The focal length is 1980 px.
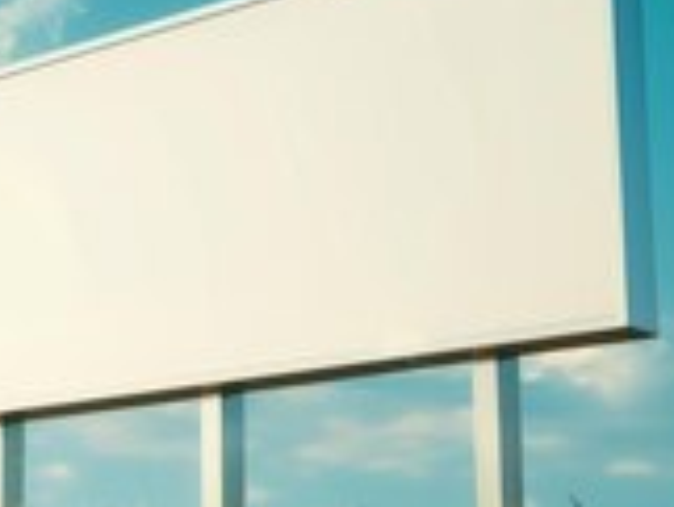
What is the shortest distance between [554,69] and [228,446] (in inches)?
162

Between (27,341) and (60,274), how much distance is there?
0.73m

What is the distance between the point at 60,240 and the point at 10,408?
1586 millimetres

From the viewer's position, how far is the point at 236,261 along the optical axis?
15721 mm

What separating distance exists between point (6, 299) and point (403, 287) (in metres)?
4.43

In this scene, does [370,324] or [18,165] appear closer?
[370,324]

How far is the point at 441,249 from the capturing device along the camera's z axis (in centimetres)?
1452

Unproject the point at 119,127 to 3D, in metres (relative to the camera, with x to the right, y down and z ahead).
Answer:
(-1.85, -1.08, 16.88)

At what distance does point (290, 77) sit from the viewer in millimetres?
15743

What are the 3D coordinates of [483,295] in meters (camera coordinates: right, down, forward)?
(1.02, 0.30, 14.24)

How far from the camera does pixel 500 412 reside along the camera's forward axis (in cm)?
1407

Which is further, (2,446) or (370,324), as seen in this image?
(2,446)

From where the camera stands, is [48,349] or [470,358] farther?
[48,349]

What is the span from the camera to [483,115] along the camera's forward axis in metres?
14.5

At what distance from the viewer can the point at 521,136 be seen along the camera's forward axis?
1418cm

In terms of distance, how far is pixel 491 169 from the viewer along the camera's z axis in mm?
14373

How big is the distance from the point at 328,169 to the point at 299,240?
23.2 inches

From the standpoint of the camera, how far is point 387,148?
1496 centimetres

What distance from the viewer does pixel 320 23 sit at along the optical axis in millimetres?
15624

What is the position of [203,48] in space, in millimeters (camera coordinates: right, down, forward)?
(-1104, -1694, 16392)

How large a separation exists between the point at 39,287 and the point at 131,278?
114cm
